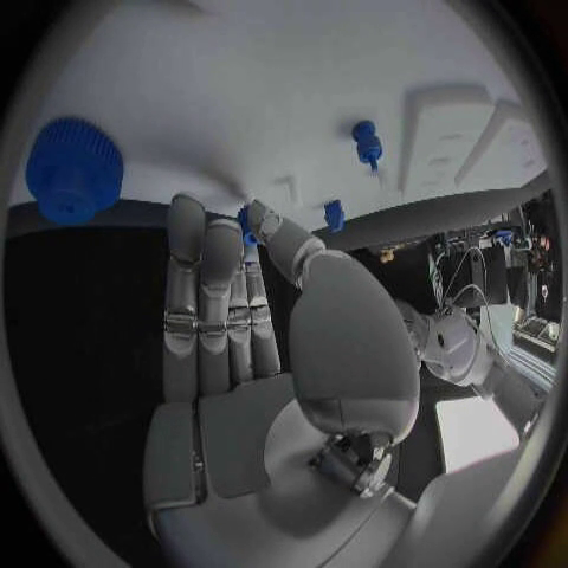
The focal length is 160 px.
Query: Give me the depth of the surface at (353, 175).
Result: Roughly 11.2 cm
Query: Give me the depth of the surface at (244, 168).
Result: Roughly 9.2 cm
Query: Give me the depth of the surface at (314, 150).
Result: Roughly 8.5 cm
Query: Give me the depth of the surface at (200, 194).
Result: Roughly 10.7 cm
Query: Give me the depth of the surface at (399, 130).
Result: Roughly 6.2 cm
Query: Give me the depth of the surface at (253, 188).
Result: Roughly 11.7 cm
